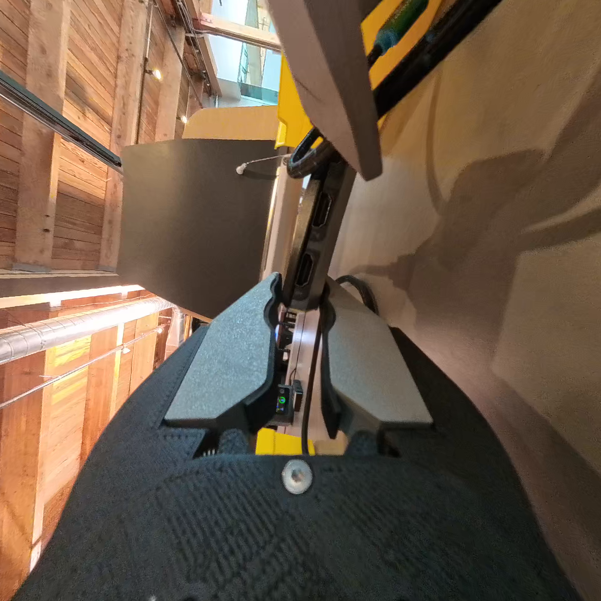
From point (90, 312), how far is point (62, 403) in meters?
1.80

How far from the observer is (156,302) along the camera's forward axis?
13.599 feet

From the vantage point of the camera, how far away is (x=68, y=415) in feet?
11.93

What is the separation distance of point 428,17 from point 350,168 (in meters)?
0.18

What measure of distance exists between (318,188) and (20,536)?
4.99m

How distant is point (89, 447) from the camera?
159.89 inches

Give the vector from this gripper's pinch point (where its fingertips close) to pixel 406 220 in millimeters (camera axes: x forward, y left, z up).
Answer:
(21, -73, 41)

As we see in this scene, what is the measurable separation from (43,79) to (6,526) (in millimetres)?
4741

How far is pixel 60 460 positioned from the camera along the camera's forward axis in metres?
3.62

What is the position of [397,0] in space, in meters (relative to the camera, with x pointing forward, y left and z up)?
(0.164, -0.063, 0.196)

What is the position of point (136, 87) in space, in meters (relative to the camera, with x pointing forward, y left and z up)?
(3.623, 2.359, 3.056)

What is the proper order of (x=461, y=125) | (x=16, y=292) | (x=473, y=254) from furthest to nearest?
(x=16, y=292) > (x=461, y=125) > (x=473, y=254)

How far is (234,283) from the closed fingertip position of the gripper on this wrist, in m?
0.28

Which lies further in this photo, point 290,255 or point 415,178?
point 415,178

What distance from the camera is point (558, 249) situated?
76mm

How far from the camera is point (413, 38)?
0.19 meters

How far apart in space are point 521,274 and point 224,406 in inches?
4.10

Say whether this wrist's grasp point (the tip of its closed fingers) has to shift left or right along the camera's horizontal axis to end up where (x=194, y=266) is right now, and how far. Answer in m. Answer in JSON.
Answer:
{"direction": "left", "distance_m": 0.188}

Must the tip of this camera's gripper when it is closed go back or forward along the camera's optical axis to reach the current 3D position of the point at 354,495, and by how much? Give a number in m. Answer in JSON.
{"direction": "back", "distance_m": 0.106}

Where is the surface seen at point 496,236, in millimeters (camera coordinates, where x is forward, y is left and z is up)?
(98, -77, 25)

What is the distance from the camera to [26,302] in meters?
1.69

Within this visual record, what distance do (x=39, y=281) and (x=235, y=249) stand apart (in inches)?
109.13

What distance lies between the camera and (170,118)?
477.6 cm

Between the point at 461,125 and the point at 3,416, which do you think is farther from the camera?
the point at 3,416

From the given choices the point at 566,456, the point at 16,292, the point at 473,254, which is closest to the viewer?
the point at 566,456

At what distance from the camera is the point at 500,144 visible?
104mm

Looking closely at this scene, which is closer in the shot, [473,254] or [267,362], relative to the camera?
[267,362]
